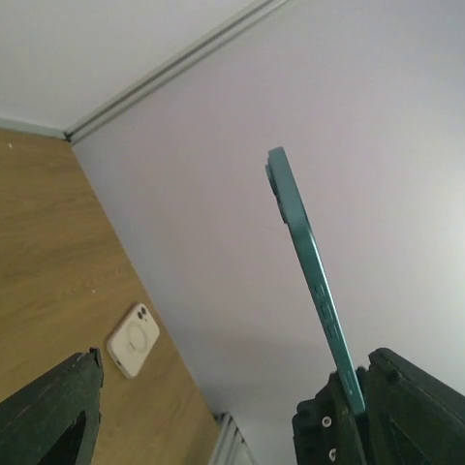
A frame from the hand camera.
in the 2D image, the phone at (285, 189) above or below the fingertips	above
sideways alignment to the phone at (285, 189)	2.0 centimetres right
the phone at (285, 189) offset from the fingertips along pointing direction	6.3 centimetres
